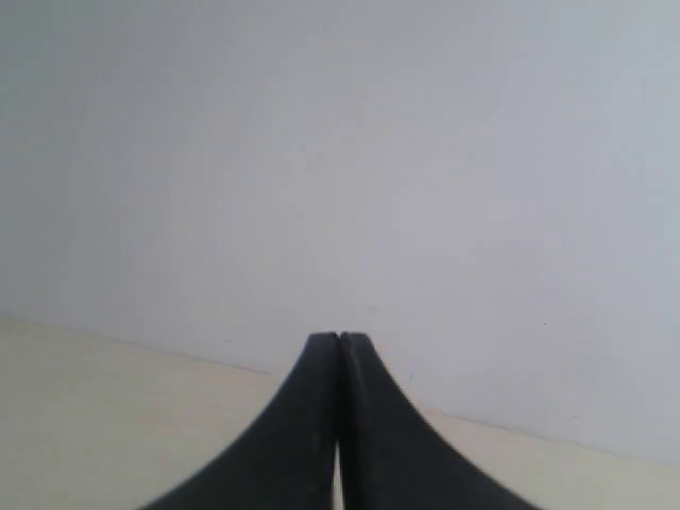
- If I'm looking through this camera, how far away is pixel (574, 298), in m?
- 0.675 meters
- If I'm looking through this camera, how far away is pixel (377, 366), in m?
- 0.100 meters
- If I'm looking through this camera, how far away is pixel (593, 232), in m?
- 0.648 meters
